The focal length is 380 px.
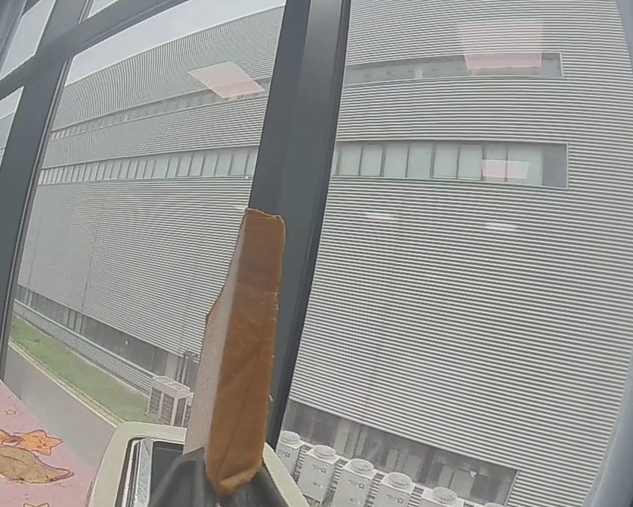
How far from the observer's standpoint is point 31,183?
1.377 meters

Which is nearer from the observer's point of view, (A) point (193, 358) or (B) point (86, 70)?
(A) point (193, 358)

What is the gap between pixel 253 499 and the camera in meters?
0.068

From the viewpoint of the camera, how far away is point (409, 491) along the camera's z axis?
558 mm

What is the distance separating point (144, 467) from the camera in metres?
0.195

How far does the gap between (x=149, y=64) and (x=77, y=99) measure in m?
0.487

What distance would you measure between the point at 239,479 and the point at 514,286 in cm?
57.4

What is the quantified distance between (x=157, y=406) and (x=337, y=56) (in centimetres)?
88.4

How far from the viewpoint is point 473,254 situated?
0.590 meters

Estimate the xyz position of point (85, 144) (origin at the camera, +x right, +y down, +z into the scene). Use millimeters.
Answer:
(-811, -403, 1167)

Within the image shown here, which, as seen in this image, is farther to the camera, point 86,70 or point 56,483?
point 86,70

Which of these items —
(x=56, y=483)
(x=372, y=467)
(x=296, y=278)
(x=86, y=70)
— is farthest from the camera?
(x=86, y=70)

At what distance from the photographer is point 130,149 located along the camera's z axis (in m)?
1.020

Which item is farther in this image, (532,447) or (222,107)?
(222,107)

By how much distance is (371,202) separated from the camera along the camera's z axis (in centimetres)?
67.7

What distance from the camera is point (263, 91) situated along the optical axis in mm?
819

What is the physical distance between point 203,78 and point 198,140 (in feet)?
0.614

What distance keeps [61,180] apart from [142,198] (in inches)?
22.00

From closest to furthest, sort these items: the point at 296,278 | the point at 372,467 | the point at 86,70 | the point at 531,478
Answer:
the point at 531,478
the point at 372,467
the point at 296,278
the point at 86,70

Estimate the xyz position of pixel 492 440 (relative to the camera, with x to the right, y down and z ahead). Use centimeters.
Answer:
(27.2, 26.9, 52.4)

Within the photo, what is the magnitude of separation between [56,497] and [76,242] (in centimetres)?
97.5

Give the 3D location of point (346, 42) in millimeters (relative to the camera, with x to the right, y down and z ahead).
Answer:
(79, -449, 772)

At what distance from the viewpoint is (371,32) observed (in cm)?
73.1
